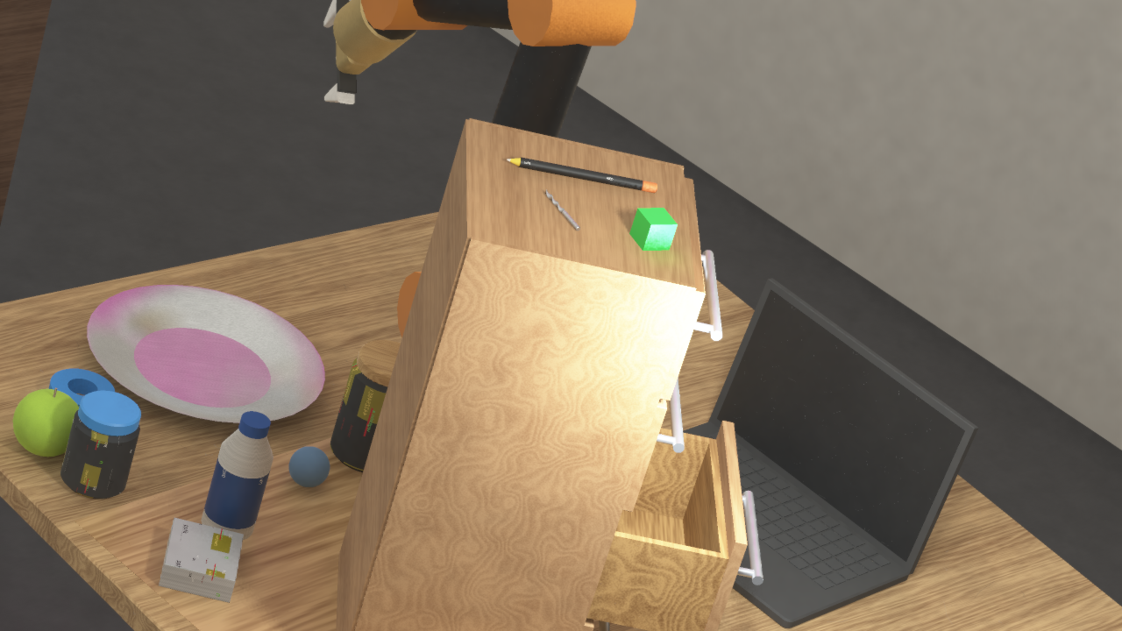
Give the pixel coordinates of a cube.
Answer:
(653, 229)

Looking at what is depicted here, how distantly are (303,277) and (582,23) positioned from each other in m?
0.663

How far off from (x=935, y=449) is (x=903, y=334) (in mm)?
2452

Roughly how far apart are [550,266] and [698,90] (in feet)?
11.048

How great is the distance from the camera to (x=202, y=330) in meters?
4.452

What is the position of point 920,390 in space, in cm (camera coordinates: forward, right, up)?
(436.4, 38.5, -8.0)

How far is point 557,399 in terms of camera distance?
12.487 ft

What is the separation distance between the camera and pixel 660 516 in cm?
413.0

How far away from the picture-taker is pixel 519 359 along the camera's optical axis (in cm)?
378.2

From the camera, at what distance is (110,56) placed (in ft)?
22.597

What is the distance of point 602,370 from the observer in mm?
3791

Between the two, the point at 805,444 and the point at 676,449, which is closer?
the point at 676,449

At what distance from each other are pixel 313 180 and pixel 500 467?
9.560 feet

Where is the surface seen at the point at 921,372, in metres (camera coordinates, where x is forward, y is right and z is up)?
(6.713, 0.593, -0.093)

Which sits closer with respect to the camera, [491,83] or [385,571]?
[385,571]

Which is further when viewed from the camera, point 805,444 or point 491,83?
point 491,83

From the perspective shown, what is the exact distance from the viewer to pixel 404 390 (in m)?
3.926

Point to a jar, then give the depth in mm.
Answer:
(101, 444), 4097 mm

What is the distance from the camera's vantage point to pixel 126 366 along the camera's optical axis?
14.252 ft
